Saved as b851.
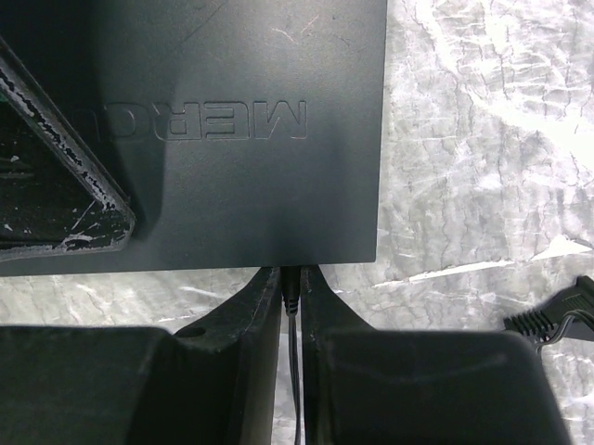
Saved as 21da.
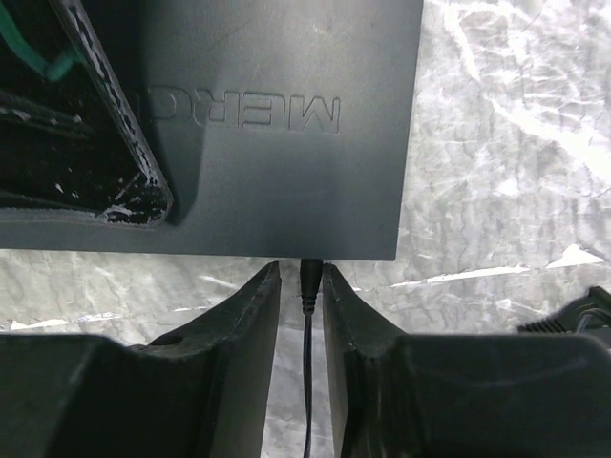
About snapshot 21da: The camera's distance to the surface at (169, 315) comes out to 16 centimetres.
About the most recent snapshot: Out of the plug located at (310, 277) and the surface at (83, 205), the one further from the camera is the plug located at (310, 277).
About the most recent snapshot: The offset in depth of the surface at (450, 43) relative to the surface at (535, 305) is -3 centimetres.
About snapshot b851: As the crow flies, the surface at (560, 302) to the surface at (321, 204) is 12 centimetres.
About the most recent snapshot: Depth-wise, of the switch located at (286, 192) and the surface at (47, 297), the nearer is the switch located at (286, 192).
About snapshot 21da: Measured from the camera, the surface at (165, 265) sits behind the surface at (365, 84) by 3 centimetres.
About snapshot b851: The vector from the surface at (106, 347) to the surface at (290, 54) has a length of 10 centimetres.
